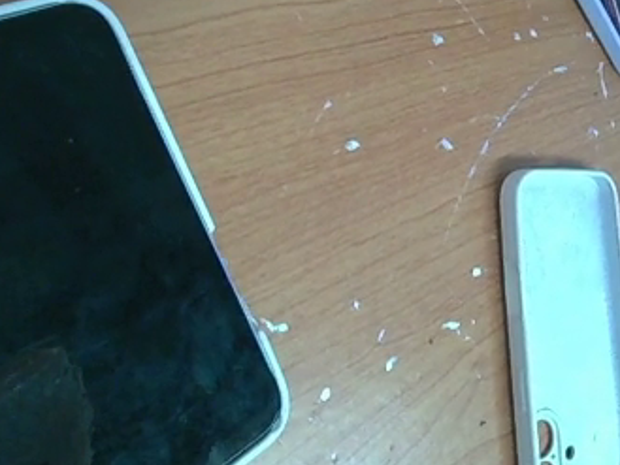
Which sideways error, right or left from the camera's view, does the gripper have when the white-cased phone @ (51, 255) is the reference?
Right.
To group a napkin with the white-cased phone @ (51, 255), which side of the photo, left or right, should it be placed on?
Left.
